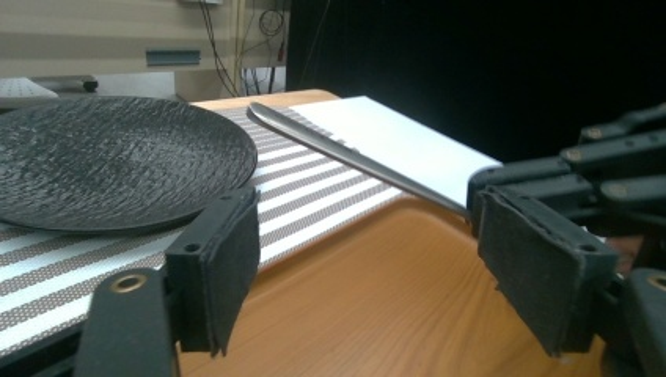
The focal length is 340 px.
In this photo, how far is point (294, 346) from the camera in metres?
0.18

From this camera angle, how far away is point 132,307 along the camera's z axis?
0.200 feet

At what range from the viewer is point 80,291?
0.19 meters

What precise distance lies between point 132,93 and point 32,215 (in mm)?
1947

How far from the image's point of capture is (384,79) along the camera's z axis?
146.2 cm

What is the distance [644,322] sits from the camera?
0.172 ft

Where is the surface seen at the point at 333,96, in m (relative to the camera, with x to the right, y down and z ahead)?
(-0.001, -0.164, 0.613)

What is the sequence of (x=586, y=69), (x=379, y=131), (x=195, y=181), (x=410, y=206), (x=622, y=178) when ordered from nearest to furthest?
(x=622, y=178) → (x=195, y=181) → (x=410, y=206) → (x=379, y=131) → (x=586, y=69)

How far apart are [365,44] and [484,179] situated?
1.51 metres

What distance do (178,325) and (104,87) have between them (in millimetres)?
2207

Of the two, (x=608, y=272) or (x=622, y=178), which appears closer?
(x=608, y=272)

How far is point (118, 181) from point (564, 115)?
111.8cm

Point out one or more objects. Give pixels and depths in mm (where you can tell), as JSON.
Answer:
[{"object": "plate", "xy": [110, 157], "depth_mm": 281}, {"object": "handle", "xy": [352, 157]}]

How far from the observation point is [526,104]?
105.2 centimetres

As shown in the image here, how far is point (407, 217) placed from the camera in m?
0.31

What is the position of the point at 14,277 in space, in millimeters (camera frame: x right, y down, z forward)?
(-175, 49, 186)

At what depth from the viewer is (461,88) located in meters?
1.21

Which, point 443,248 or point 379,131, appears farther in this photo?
point 379,131
